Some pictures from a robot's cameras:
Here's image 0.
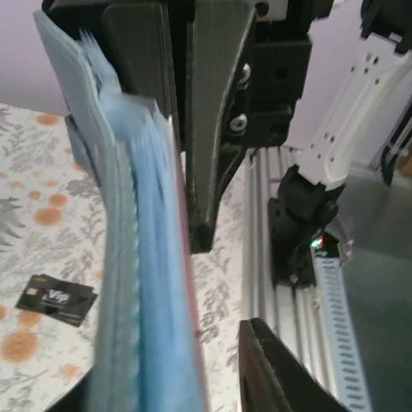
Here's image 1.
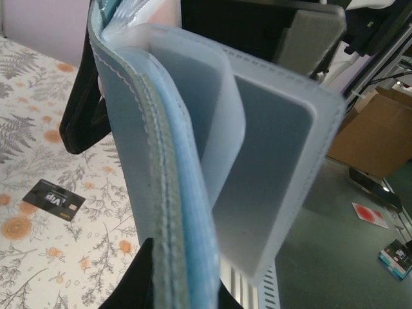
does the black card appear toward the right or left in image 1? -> Left.
